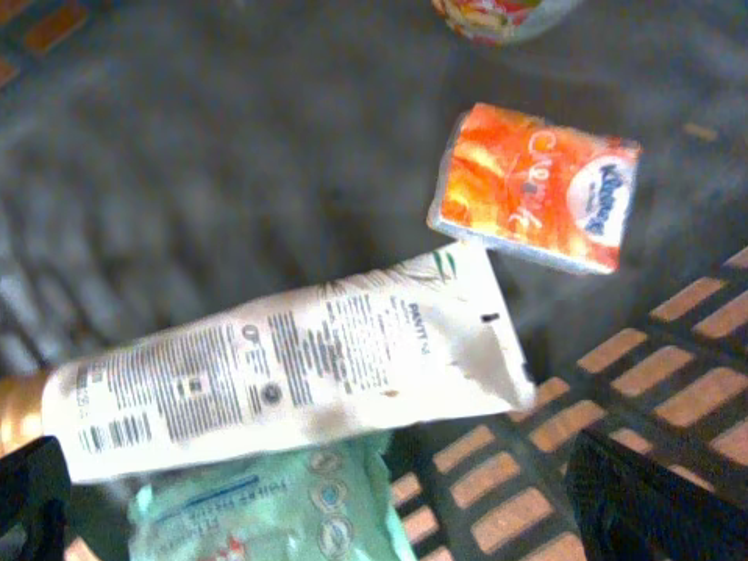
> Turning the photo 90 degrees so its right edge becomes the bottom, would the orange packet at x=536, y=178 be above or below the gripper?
below
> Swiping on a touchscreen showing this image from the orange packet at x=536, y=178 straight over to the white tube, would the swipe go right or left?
left
